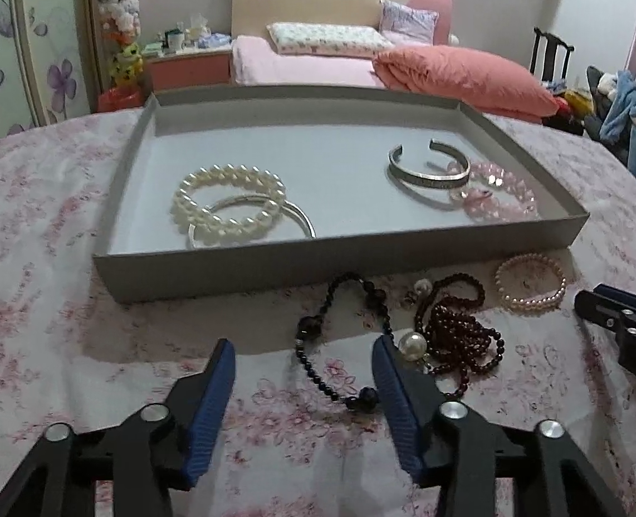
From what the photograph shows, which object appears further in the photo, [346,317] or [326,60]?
[326,60]

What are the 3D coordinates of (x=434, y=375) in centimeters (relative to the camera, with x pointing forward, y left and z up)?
(14.5, -5.4, -5.3)

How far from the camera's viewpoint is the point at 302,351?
0.467 feet

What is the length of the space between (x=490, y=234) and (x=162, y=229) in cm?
19.2

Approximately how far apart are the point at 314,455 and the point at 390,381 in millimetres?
51

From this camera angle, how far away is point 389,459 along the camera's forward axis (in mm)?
118

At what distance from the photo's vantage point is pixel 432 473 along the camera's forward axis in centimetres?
6.2

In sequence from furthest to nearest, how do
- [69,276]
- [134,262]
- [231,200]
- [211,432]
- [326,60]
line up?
[326,60], [231,200], [69,276], [134,262], [211,432]

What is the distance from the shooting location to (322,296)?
0.171 m

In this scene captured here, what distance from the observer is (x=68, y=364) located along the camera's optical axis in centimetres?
12.3

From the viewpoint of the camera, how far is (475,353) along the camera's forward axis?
15.0 cm

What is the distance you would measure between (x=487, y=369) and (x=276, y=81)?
1.330 metres

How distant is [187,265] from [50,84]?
5.491ft

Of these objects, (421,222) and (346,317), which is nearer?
(346,317)

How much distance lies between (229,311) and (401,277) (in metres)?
0.093

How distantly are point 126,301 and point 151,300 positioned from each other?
0.014m

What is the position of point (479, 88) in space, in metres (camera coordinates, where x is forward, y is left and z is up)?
(1.050, -0.599, 0.619)

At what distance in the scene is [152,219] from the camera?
0.193 m

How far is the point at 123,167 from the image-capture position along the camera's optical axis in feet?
0.597

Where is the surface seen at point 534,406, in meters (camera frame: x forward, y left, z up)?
(0.136, -0.110, -0.074)

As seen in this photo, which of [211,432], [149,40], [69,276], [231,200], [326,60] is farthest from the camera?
[149,40]

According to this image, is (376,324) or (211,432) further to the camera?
(376,324)

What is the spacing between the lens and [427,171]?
0.269 meters
